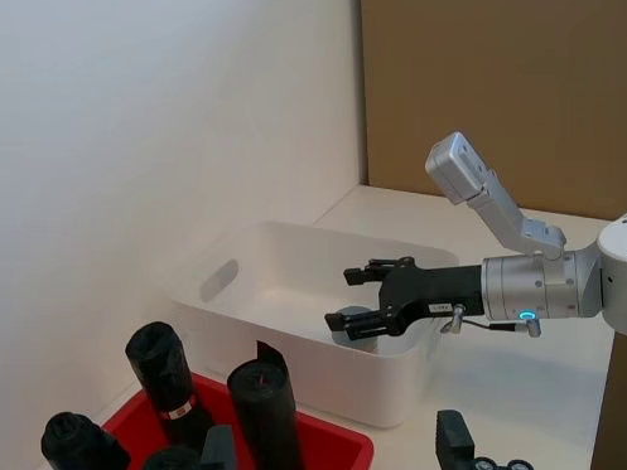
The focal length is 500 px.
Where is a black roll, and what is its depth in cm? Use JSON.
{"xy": [257, 384], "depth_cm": 36.6}
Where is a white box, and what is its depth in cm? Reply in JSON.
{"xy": [266, 285], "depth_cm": 71.9}
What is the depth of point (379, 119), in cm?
96.9
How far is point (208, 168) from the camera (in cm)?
65.4
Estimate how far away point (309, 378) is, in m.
0.506
